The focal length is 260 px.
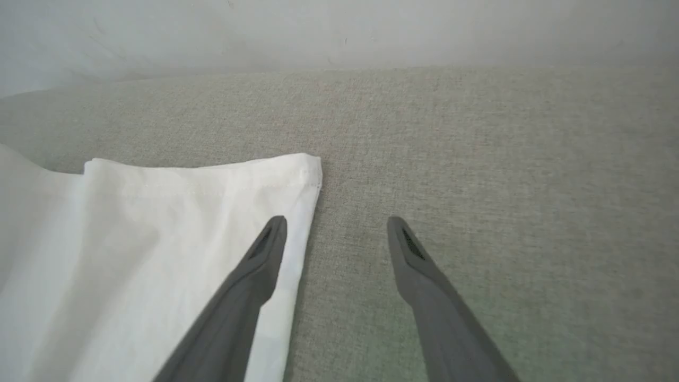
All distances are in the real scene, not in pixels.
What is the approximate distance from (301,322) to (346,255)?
0.039 meters

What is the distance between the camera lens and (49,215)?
0.211 meters

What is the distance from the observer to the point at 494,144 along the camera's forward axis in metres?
0.146

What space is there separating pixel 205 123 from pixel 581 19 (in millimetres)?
327

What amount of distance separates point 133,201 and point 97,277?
0.053 metres

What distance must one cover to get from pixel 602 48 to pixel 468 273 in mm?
271

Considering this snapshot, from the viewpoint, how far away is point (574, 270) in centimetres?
10.9

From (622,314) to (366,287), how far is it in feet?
0.341

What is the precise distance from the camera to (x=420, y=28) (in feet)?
0.798

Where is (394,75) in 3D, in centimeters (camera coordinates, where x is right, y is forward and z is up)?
(4.1, 19.4, 8.6)

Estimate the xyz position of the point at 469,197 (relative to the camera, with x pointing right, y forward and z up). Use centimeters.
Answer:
(6.7, 13.4, -0.3)

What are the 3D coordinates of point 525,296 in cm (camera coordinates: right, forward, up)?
(7.9, 10.9, -4.5)

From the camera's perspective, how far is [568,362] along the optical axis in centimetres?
9.6

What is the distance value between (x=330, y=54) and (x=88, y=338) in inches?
12.26

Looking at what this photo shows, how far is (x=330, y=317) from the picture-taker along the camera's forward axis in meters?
0.124

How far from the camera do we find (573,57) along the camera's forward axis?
24.1cm

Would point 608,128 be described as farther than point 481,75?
No

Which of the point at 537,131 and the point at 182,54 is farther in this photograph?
the point at 182,54

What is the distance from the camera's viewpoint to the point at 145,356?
0.438 ft

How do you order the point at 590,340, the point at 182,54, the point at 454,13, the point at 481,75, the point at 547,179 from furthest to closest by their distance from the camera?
the point at 182,54 → the point at 454,13 → the point at 481,75 → the point at 547,179 → the point at 590,340

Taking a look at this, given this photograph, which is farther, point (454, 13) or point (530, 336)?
point (454, 13)

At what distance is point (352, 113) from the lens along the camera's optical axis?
0.182 m

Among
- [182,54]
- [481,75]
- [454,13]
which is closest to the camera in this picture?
[481,75]
